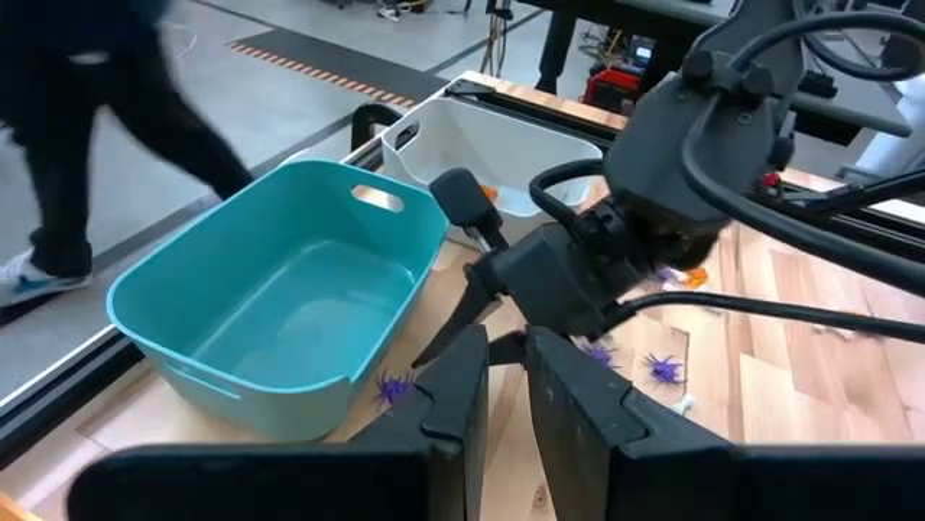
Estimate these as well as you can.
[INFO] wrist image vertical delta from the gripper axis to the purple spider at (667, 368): Down: 15.2 cm.
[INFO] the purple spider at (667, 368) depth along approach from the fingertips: 23.0 cm.
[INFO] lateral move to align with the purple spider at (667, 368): Right: 15.1 cm.
